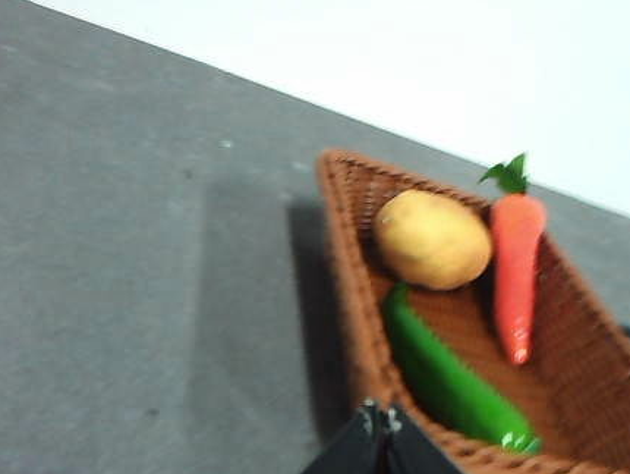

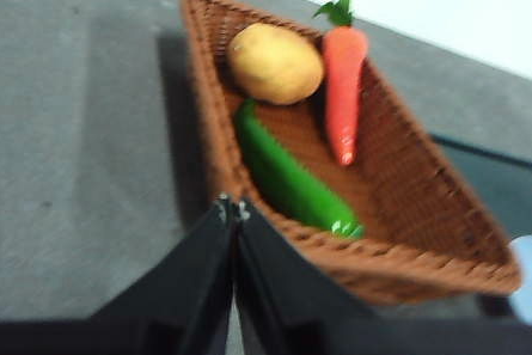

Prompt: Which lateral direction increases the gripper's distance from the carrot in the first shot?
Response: left

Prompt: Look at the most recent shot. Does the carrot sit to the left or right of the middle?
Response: right

